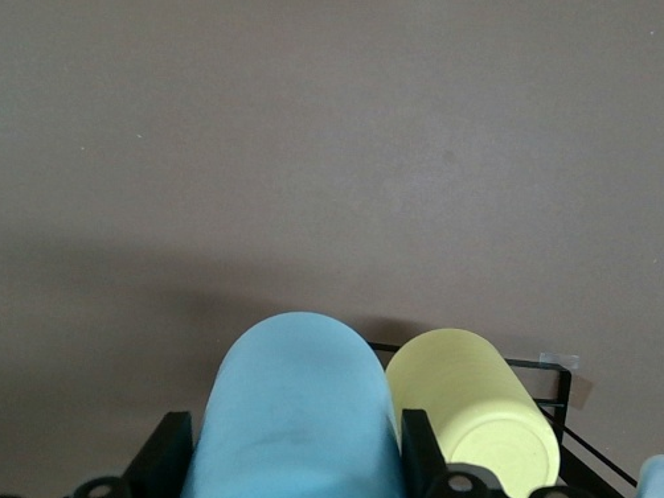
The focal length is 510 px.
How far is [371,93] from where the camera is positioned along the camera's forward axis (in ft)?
1.192

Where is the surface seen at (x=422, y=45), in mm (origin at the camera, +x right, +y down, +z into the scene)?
(65, -146, 363)

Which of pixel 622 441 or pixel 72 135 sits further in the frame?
pixel 622 441

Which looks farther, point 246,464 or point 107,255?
point 107,255

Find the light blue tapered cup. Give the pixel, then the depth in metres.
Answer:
(299,431), 0.136 metres

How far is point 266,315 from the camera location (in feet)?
1.218

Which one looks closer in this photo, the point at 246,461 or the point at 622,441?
the point at 246,461

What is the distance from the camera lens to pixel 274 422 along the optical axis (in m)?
0.141

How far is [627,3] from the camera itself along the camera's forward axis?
1.225 feet

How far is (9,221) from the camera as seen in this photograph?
1.157ft

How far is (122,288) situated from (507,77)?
1.038 feet

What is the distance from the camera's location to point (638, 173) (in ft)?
1.263

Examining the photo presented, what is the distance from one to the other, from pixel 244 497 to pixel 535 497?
6.3 centimetres

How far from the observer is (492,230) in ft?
1.246

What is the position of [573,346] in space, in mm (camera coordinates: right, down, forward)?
(184, 75, 392)

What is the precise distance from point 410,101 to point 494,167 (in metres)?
0.078

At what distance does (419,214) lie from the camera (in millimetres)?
374

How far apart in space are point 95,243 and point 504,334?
30.5 cm
